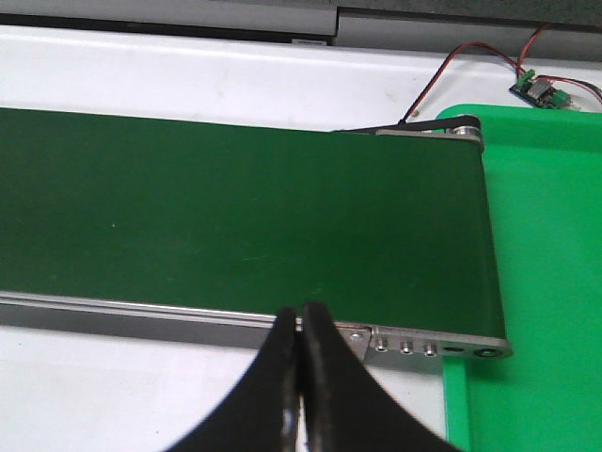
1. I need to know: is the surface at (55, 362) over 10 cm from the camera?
yes
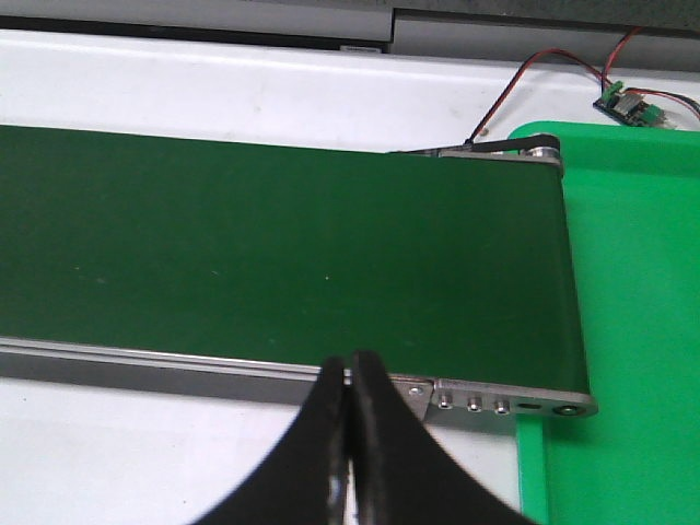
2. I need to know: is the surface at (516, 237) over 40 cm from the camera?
no
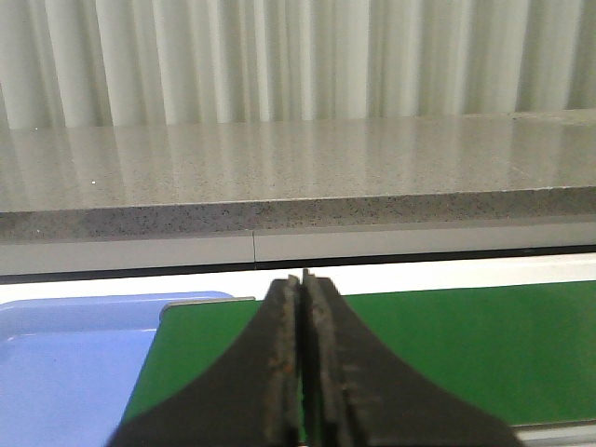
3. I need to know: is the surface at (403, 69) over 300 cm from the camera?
no
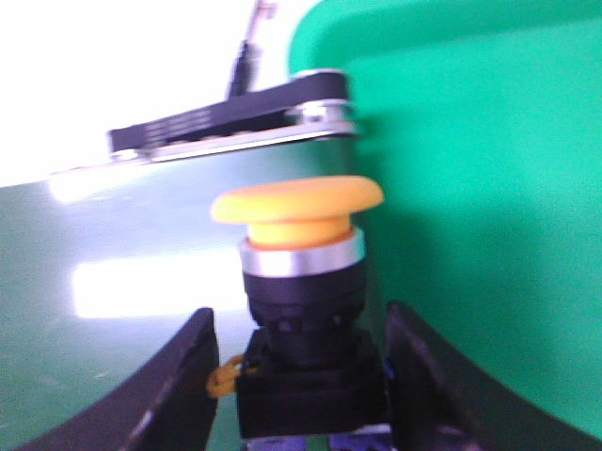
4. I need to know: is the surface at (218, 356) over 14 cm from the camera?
no
